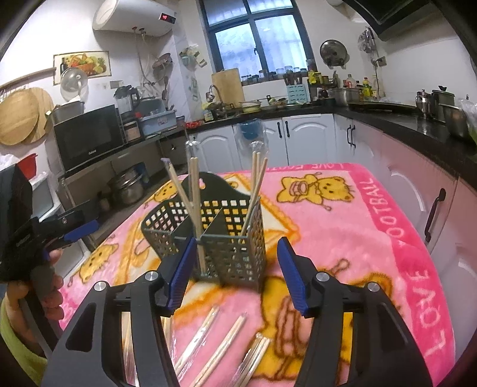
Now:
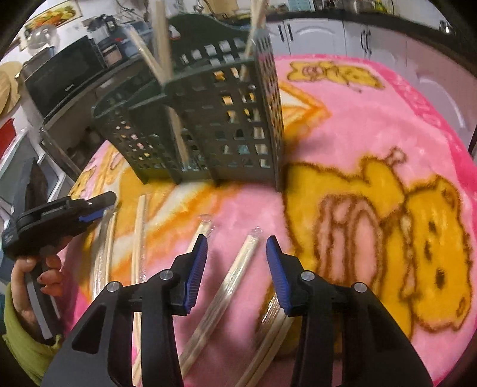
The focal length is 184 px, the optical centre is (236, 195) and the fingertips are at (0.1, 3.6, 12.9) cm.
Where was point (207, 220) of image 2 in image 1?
[216, 306]
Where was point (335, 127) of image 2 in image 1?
[302, 248]
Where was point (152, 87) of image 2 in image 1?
[187, 223]
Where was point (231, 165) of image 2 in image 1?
[231, 278]
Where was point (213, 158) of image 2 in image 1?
[221, 273]
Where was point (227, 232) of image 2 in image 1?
[227, 313]
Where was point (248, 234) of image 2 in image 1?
[239, 315]
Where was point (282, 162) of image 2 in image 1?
[262, 275]
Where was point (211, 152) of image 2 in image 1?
[221, 270]
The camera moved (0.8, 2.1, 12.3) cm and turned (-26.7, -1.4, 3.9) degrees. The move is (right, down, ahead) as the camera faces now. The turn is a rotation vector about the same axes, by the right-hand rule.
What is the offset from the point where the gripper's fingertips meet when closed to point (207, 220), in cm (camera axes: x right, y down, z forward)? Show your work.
In image 1: (216, 306)
Lens distortion: too large to triangulate
Depth by eye ≈ 15.5 cm
Right of the camera = (x − centre x) × depth ÷ focal length = (207 − 236) × 15.5 ÷ 184 = -2.4 cm
Down from the camera = (y − centre y) × depth ÷ focal length = (220 − 195) × 15.5 ÷ 184 = 2.1 cm
Offset = (right, down, depth) − fingertips = (-2.4, 2.1, 15.5) − (0.1, 3.6, 12.9) = (-2.5, -1.5, 2.6) cm
Between the fingers? no
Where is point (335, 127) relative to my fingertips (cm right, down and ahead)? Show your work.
In image 1: (302, 248)
Lens distortion: too large to triangulate
Depth by eye ≈ 17.8 cm
Right of the camera ≈ 11.4 cm
Down from the camera ≈ -7.8 cm
Offset = (right, down, depth) − fingertips = (11.4, -7.8, 17.8) − (0.1, 3.6, 12.9) = (11.3, -11.4, 4.9) cm
Between the fingers? no
